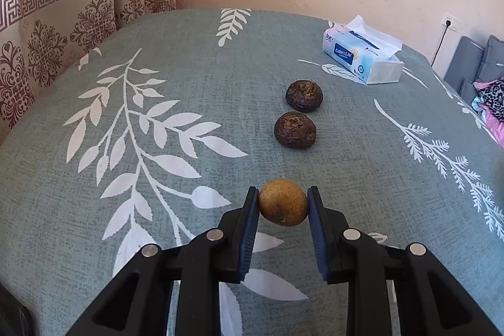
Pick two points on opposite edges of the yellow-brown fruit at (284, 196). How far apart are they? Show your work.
True size ~ 2.6 cm
Edges: (280, 225), (287, 178)
Apparent size = sqrt((287 - 280)**2 + (225 - 178)**2) = 48 px
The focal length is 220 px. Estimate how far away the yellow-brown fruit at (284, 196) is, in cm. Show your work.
Depth = focal length * true size / apparent size = 220 * 2.6 / 48 = 11.9 cm
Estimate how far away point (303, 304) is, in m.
0.10
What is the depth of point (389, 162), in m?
0.20
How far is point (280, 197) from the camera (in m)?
0.11
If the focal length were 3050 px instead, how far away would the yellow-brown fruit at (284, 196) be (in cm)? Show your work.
Depth = focal length * true size / apparent size = 3050 * 2.6 / 48 = 165.2 cm
